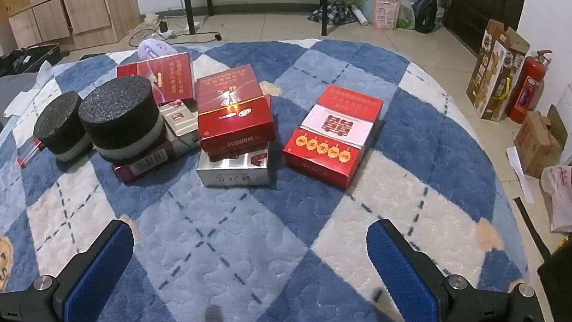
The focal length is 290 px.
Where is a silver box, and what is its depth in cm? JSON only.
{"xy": [232, 172], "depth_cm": 22.3}
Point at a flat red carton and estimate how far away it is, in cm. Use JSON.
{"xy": [334, 135], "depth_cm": 23.0}
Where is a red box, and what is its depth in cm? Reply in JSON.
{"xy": [235, 110], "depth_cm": 24.1}
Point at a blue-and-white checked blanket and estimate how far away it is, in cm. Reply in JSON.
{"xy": [246, 232], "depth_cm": 20.4}
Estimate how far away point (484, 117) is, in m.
0.890
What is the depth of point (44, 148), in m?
0.295
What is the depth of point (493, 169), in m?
0.195
